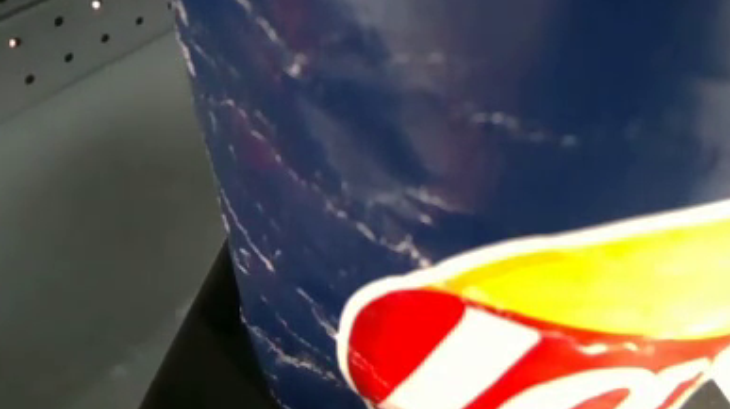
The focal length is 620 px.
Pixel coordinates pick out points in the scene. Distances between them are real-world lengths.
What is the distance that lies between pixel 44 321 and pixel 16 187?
7.8 centimetres

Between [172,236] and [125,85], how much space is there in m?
0.112

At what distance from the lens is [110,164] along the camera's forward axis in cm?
31.2

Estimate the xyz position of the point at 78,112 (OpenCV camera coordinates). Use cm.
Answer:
(-15.6, -5.0, 33.1)

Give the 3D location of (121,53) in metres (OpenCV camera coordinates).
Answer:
(-0.145, -0.090, 0.361)

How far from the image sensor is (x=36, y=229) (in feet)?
0.923

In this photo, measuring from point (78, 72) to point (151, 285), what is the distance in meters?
0.147

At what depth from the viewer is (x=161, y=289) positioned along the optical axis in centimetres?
27.3

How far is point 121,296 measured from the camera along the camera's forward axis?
268 millimetres

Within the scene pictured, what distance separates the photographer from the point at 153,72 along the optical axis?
0.359m

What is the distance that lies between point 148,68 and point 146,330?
6.74 inches

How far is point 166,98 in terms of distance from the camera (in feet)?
1.138

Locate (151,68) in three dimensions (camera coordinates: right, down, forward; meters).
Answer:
(-0.126, -0.081, 0.361)

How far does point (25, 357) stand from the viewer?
0.244 metres

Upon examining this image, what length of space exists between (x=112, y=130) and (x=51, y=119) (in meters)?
0.033

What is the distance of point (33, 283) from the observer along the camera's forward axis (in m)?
0.264

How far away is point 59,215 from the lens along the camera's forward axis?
0.943ft
